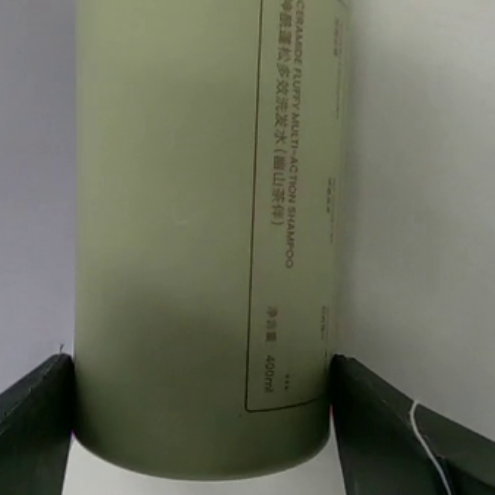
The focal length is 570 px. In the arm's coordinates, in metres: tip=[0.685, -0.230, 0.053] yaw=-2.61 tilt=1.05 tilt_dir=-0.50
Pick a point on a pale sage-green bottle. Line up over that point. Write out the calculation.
Pale sage-green bottle: at (201, 205)
Spot straight below the gripper: (210, 372)
Error right in the image ~ 0.025 m
Error up in the image ~ 0.038 m
Image right, in the arm's axes = (cos(yaw), sin(yaw)) = (cos(-2.61), sin(-2.61)) = (-0.862, -0.507)
Image up, in the arm's axes = (-sin(yaw), cos(yaw)) = (0.507, -0.862)
Move = error right * image right + error up * image up = 0.025 * (-0.862, -0.507) + 0.038 * (0.507, -0.862) = (-0.002, -0.045) m
Goal = tip + move = (0.685, -0.230) + (-0.002, -0.045) = (0.683, -0.275) m
Distance to move = sqrt((-0.002)**2 + (-0.045)**2) = 0.045 m
Lined up already (within 0.02 m)? 0.045 >= 0.02, so no
